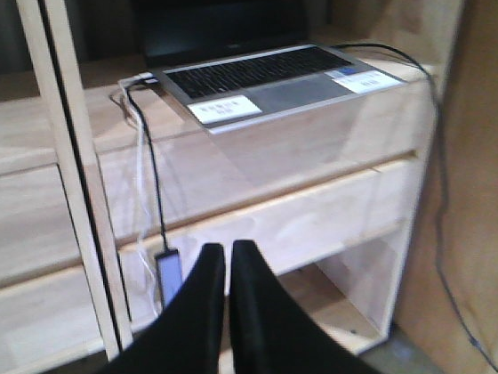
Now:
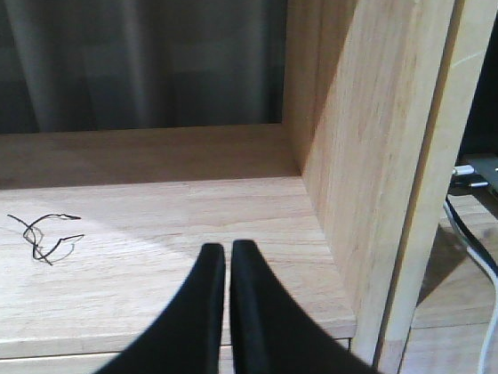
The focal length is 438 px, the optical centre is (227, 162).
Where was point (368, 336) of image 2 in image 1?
[69, 162]
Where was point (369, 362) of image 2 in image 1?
[78, 179]
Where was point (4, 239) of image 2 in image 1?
out of view
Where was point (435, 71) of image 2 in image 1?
out of view
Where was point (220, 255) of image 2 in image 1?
on the gripper
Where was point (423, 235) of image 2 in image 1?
[71, 89]
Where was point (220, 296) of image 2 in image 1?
on the gripper
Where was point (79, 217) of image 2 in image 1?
out of view
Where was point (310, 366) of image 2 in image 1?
on the gripper
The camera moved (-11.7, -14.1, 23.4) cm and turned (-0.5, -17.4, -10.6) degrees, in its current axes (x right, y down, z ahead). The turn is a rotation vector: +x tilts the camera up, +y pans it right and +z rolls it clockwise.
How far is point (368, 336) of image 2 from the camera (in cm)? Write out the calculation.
Same point in image 1: (69, 162)
Lens distortion: small
Corrected for the turn = (69, 162) rotated by (0.5, 17.4, 10.6) degrees = (210, 143)
Shift in y = 143 - 336 = -193 px
Pixels from centre = 143 - 162 = -19 px
Depth = (focal length * move down - pixels from centre * move ahead) / shift = (438 * (-14.1) - (-19) * 23.4) / (-193) = (-6175.8 - (-444.6)) / (-193) = -5731.2 / (-193) = 29.7 cm
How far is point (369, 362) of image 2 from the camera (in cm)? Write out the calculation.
Same point in image 1: (78, 179)
Lens distortion: small
Corrected for the turn = (78, 179) rotated by (0.5, 17.4, 10.6) degrees = (215, 160)
Shift in y = 160 - 362 = -202 px
Pixels from centre = 160 - 162 = -2 px
Depth = (focal length * move down - pixels from centre * move ahead) / shift = (438 * (-14.1) - (-2) * 23.4) / (-202) = (-6175.8 - (-46.8)) / (-202) = -6129 / (-202) = 30.3 cm
